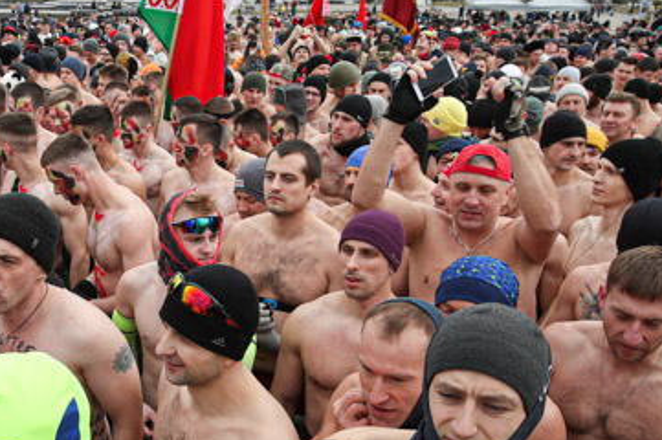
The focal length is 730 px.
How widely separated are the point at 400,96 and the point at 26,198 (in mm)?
2455

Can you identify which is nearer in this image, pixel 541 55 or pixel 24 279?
pixel 24 279

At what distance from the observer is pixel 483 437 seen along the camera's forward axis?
2.34 meters

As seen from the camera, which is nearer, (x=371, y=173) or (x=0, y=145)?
(x=371, y=173)

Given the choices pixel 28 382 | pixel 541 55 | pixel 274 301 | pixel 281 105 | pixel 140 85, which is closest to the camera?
pixel 28 382

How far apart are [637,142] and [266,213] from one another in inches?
105

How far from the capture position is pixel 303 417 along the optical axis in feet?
14.5

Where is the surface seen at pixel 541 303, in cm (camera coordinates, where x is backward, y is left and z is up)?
(-568, -144, -62)

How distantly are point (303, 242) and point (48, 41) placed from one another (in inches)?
832

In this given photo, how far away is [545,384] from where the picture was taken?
8.20ft

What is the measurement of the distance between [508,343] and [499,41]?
24.2 m

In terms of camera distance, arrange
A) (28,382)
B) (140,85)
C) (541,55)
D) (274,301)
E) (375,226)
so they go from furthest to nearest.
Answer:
1. (541,55)
2. (140,85)
3. (274,301)
4. (375,226)
5. (28,382)

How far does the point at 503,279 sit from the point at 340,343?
92 centimetres

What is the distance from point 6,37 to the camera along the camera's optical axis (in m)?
21.4

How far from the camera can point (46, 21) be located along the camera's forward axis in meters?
36.2

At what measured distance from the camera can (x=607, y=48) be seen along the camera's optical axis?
23.9 m

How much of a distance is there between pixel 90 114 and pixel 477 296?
4.48 metres

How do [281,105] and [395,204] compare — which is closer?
[395,204]

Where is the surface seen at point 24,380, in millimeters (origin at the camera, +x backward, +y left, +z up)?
(-2078, 938, -492)

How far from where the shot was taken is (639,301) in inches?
143

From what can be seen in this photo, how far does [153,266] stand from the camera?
4.59 metres

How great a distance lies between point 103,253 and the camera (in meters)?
5.44

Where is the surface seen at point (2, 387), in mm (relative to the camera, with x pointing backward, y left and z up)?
(-2040, 994, -509)
